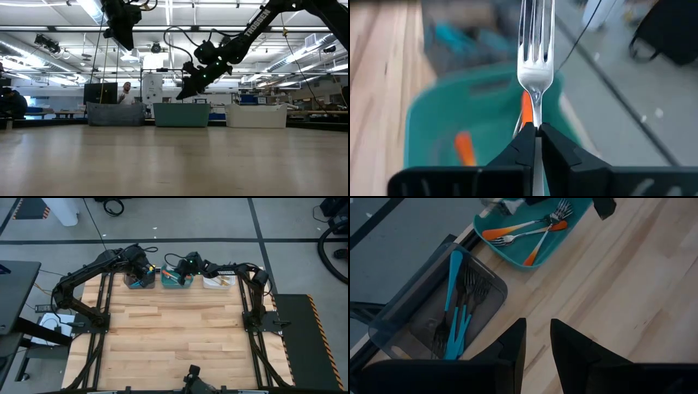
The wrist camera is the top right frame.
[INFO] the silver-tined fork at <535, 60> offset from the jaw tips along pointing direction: 1.5 cm.
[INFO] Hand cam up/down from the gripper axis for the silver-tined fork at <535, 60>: Up.
